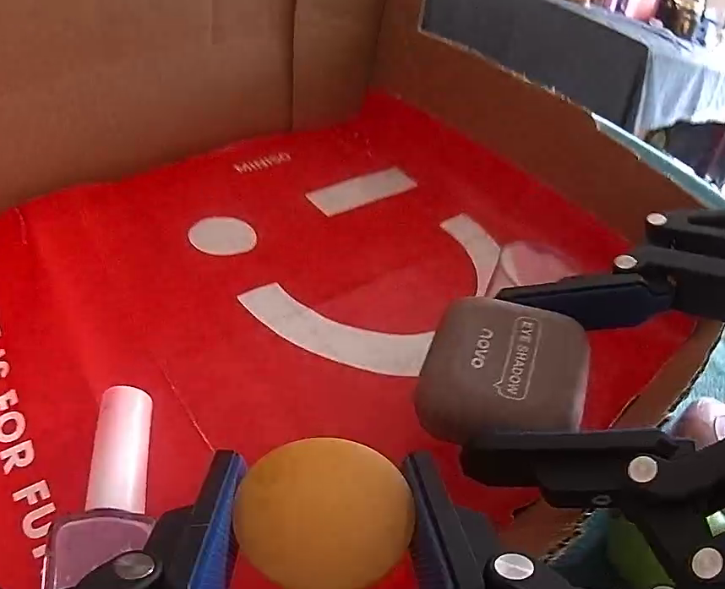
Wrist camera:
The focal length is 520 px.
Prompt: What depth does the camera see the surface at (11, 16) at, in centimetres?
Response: 16.9 centimetres

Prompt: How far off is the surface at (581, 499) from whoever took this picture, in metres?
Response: 0.109 metres

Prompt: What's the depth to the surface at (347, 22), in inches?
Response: 11.5 inches

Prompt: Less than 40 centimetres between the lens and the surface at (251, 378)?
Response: yes

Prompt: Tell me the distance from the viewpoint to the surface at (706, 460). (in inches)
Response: 3.7 inches

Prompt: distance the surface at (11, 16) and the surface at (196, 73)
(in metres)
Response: 0.107 metres

